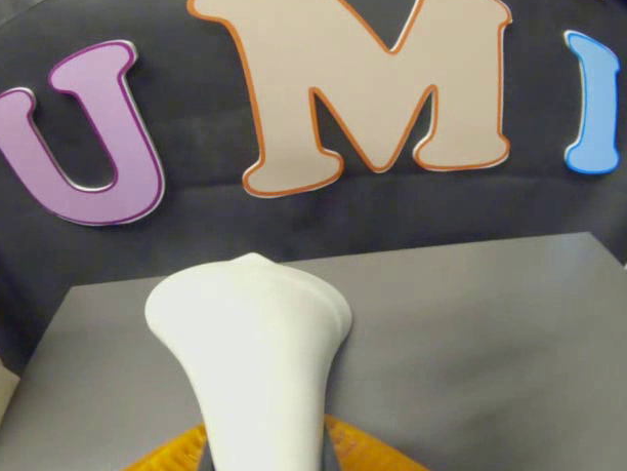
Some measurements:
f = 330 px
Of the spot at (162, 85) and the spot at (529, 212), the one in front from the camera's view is the spot at (162, 85).
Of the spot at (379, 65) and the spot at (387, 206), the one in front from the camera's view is the spot at (379, 65).
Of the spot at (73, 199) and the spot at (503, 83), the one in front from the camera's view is the spot at (503, 83).
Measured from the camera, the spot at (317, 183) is 0.378 m away.
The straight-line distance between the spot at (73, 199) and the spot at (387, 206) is 0.407 m.
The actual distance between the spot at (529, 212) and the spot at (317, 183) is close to 0.323 m.
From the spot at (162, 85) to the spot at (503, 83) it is 0.378 m.
